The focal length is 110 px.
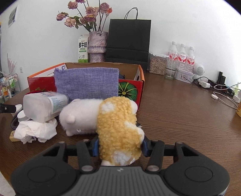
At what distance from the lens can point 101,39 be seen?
0.591 m

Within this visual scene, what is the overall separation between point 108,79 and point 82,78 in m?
0.051

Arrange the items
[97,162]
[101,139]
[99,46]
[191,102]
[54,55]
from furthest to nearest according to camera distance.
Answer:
[54,55]
[99,46]
[191,102]
[97,162]
[101,139]

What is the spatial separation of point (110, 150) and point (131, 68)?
372mm

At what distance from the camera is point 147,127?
0.209 meters

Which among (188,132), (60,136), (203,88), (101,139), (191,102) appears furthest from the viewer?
(203,88)

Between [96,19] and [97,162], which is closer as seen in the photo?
[97,162]

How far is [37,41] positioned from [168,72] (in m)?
1.300

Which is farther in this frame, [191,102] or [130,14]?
[130,14]

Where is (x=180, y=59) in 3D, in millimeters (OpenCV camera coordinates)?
(369, -305, 579)

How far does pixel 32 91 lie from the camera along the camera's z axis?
0.257m

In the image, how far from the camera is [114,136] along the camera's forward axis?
0.354 ft

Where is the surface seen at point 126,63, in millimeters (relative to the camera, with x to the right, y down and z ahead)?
(34, -272, 626)

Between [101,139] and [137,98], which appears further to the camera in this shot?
[137,98]

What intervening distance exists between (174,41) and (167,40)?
0.051 meters

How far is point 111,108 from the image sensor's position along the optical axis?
13.1 centimetres

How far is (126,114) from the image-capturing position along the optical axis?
12.7 cm

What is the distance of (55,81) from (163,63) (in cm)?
56.9

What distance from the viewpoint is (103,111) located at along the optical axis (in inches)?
5.17

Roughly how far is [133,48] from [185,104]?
445 mm

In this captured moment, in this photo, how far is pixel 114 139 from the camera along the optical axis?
107mm

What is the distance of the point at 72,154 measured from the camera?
0.286 feet

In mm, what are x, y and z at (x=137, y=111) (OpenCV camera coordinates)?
(39, 5, 256)
